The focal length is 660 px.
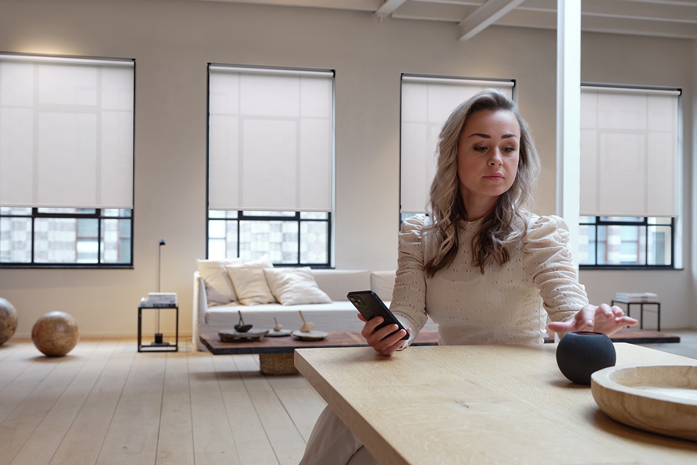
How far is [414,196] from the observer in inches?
302

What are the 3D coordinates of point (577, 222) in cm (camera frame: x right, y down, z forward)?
(154, -7, 443)

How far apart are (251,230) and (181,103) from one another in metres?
1.57

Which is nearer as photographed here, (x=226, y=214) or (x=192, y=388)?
(x=192, y=388)

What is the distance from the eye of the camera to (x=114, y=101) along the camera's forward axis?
7.01 m

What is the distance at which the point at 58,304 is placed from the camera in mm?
6836

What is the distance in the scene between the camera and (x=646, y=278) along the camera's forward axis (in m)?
8.17

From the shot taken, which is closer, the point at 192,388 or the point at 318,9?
the point at 192,388

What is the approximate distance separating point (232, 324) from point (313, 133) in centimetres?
254

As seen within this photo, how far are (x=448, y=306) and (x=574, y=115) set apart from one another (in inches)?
119

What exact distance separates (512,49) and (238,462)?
633 cm

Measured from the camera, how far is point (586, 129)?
8.10 meters

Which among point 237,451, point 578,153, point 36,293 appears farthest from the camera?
point 36,293

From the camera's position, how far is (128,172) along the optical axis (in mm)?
7031

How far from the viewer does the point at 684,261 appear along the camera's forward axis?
8.30 m

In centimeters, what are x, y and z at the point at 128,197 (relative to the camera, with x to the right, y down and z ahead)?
(-235, -37, 701)

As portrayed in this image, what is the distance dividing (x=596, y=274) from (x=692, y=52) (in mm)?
3142

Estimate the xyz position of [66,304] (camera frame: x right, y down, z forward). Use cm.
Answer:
(-295, 75, 685)

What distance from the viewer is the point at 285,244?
747 centimetres

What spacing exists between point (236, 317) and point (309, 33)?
336 cm

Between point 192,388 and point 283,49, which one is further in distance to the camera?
point 283,49

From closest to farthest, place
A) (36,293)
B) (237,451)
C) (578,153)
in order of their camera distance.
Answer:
(237,451) → (578,153) → (36,293)

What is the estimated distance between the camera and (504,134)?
5.74ft
